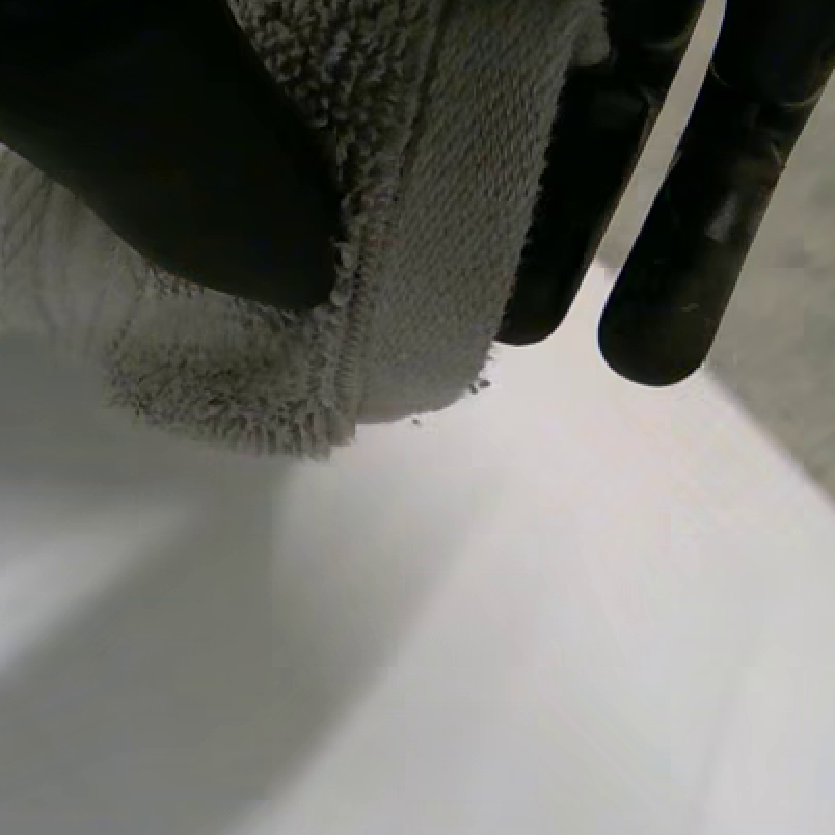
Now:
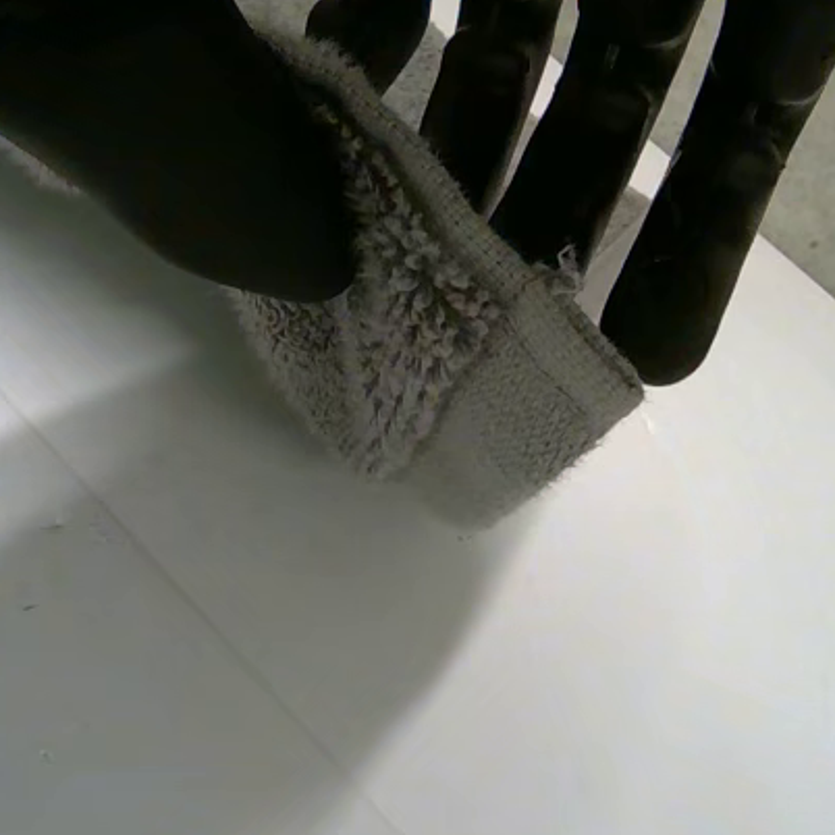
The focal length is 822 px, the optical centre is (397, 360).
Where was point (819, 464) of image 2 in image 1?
[627, 552]
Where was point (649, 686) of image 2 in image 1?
[397, 763]
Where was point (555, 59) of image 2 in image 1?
hidden
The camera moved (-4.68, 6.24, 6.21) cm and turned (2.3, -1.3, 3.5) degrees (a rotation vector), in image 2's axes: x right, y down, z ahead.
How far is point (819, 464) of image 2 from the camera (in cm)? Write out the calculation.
Same point in image 1: (627, 552)
Lens distortion: small
Corrected for the turn = (627, 552) rotated by (-2.3, 1.3, -3.5) degrees = (662, 573)
Parallax in x = 662 − 819 = -157 px
Pixels from centre = 662 − 397 = 265 px
Depth = (focal length × move right − pixels from centre × move ahead) / parallax = (822 × (-4.68) − 265 × 6.21) / (-157) = (-3846.96 − 1645.65) / (-157) = -5492.61 / (-157) = 35.0 cm
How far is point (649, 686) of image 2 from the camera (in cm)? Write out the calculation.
Same point in image 1: (397, 763)
Lens distortion: small
Corrected for the turn = (397, 763) rotated by (-2.3, 1.3, -3.5) degrees = (442, 804)
Parallax in x = 442 − 649 = -207 px
Pixels from centre = 442 − 397 = 45 px
Depth = (focal length × move right − pixels from centre × move ahead) / parallax = (822 × (-4.68) − 45 × 6.21) / (-207) = (-3846.96 − 279.45) / (-207) = -4126.41 / (-207) = 19.9 cm
